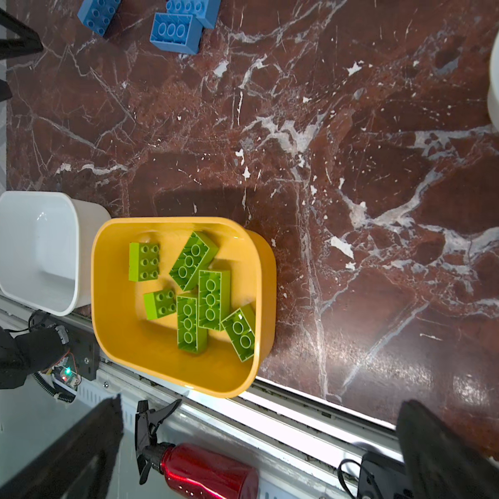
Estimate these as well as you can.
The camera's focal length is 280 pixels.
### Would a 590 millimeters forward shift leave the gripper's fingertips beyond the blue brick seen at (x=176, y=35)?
yes

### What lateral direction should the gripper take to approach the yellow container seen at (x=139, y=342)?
left

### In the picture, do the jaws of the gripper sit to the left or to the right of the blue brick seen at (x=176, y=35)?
right

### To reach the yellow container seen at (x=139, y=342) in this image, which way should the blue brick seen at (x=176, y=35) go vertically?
down

